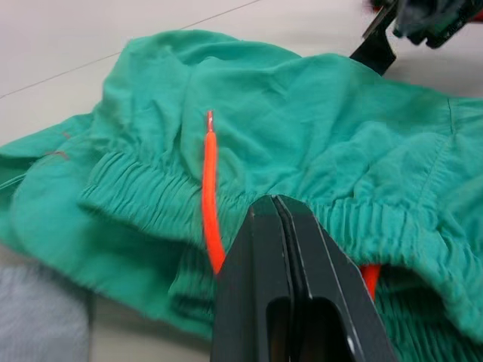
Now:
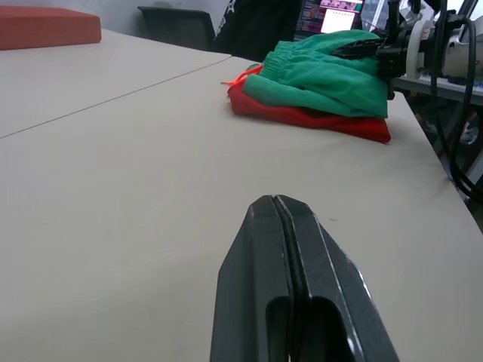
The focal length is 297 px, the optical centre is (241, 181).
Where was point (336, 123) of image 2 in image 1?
out of view
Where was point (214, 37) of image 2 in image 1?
out of view
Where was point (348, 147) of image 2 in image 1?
out of view
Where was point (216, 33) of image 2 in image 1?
out of view
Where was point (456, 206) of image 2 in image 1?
out of view
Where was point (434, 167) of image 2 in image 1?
out of view
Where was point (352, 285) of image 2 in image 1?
on the gripper
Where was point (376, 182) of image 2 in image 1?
out of view
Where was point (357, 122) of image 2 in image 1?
out of view
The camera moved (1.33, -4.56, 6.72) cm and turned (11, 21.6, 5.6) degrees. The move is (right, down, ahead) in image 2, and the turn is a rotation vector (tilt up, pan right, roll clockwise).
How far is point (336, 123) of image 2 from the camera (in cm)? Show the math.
Match in image 1: out of view, so can't triangulate
Depth ≈ 36.9 cm
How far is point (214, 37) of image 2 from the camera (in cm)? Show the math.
Match in image 1: out of view, so can't triangulate
Depth ≈ 103.3 cm
